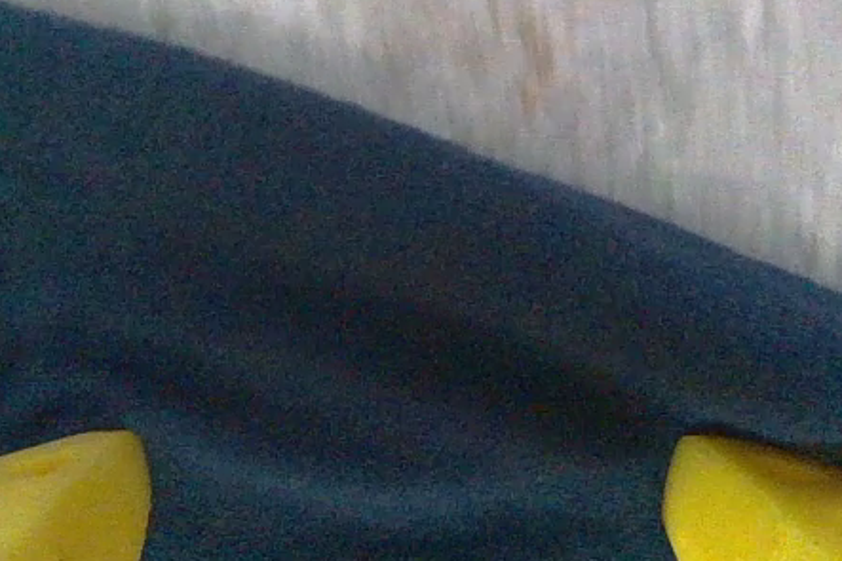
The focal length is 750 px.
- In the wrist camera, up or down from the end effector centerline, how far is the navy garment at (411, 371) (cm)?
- up by 1.3 centimeters
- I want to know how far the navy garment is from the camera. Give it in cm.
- 9.0 centimeters
